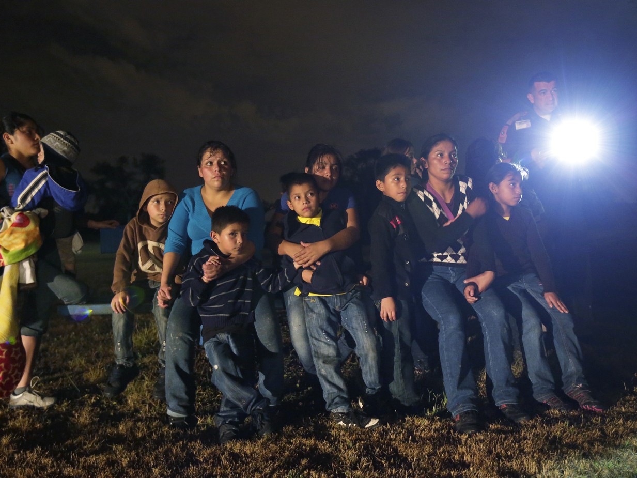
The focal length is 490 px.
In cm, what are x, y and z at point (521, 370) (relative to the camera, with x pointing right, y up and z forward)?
(175, -113, 423)

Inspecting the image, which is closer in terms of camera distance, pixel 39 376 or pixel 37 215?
pixel 37 215

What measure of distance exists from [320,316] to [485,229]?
149 cm

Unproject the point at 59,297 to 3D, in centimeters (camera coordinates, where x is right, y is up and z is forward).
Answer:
(-201, -45, 373)

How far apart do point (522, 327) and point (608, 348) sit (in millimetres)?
1592

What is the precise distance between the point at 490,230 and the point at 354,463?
214 centimetres

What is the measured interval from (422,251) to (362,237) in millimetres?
486

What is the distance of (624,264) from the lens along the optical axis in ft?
26.5

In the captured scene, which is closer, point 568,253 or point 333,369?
point 333,369

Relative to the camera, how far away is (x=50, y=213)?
366 cm

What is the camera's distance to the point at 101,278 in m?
8.06

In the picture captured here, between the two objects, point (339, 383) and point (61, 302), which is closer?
point (339, 383)

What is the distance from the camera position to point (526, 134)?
16.9ft

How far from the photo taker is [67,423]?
11.1ft

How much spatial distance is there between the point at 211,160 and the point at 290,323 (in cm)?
134

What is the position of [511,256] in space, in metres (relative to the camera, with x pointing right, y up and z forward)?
(1.58, -0.14, 4.02)

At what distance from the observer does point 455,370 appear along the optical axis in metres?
3.39

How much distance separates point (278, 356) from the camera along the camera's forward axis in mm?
3421

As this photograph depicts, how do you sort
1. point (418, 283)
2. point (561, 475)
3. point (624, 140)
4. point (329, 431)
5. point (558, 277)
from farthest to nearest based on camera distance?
point (624, 140) → point (558, 277) → point (418, 283) → point (329, 431) → point (561, 475)

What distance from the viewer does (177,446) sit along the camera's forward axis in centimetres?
299

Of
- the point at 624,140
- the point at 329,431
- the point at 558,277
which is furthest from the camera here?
the point at 624,140

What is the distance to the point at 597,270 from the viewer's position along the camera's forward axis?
774 cm

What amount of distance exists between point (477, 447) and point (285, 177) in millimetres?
2236
